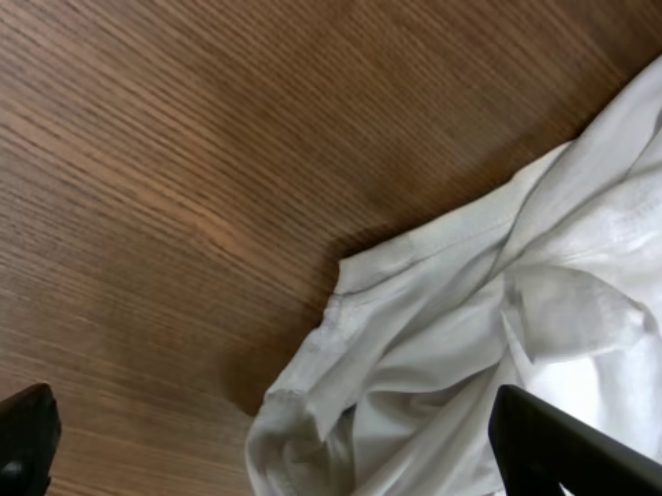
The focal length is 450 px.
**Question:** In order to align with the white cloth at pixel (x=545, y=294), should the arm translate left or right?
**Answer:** right

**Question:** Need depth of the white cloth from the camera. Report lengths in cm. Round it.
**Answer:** about 17cm

